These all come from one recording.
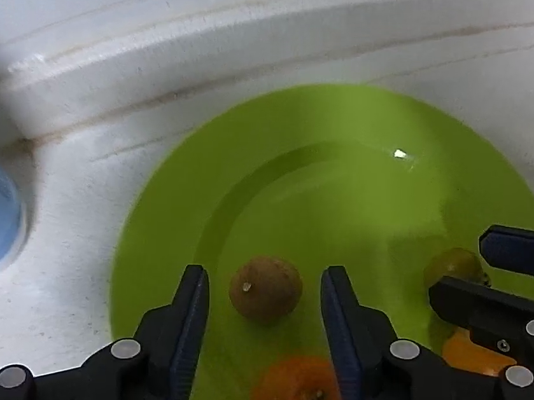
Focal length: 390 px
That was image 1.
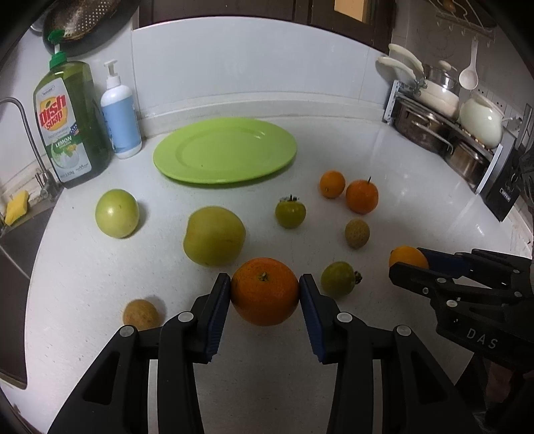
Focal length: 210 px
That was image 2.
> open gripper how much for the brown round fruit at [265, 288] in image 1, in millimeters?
It measures about 28 millimetres.
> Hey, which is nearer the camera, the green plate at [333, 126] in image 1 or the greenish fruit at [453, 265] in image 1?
The greenish fruit, it seems.
